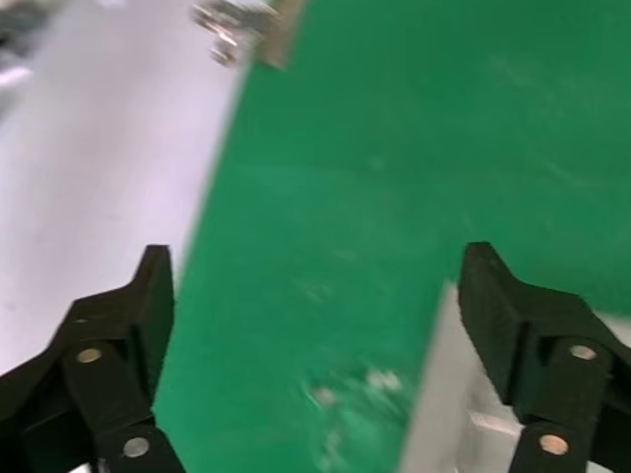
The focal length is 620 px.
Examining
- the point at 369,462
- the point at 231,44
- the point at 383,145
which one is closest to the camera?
the point at 369,462

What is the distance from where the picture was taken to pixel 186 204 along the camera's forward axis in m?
0.47

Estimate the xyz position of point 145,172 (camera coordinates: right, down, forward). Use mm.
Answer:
(-138, -52, 492)

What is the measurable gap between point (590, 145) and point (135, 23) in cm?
44.8

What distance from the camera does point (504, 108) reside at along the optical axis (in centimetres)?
30.8

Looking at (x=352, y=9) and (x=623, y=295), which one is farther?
(x=352, y=9)

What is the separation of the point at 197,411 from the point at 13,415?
17.6 cm

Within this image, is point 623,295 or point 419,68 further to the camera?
point 419,68

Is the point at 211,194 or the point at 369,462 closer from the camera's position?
the point at 369,462

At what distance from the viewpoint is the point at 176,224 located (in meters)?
0.46

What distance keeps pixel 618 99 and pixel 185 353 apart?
9.23 inches

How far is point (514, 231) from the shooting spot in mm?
276

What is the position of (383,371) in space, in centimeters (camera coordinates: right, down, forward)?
(2.8, 5.7, 26.0)

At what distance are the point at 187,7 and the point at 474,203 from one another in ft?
1.30

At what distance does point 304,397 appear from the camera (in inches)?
10.33

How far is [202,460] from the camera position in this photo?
259 mm

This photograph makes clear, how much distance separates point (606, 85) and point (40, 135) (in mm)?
455

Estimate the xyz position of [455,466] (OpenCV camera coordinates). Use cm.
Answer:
(5.2, 8.7, 23.5)

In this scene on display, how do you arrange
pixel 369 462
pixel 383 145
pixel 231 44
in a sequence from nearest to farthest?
pixel 369 462 < pixel 383 145 < pixel 231 44

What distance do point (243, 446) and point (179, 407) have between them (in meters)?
0.04

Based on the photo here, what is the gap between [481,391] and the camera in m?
0.25

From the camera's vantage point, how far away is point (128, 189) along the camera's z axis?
48.8cm

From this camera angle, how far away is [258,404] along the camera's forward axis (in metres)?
0.27
